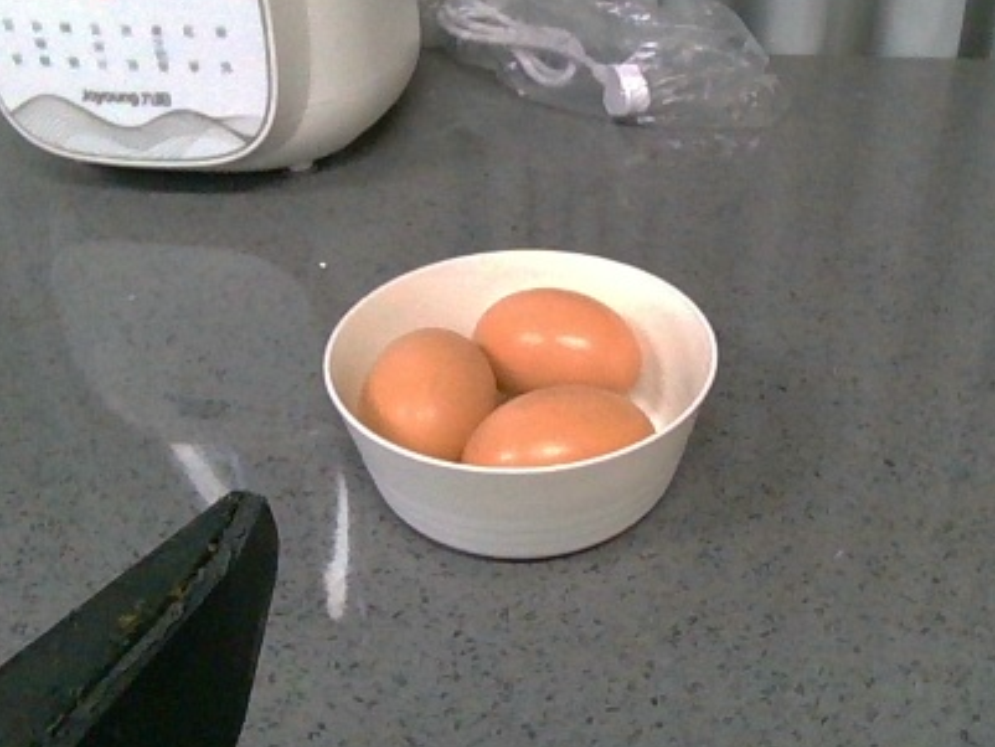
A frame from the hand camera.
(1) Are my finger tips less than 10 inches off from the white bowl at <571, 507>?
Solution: Yes
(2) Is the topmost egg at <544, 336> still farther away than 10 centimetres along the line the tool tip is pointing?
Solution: Yes
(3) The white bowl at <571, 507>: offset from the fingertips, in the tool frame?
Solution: Left: 0.4 inches, then down: 4.5 inches, then forward: 5.1 inches
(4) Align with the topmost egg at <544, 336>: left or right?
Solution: Left
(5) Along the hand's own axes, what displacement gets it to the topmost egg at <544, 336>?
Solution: Left: 0.8 inches, then down: 4.0 inches, then forward: 7.7 inches
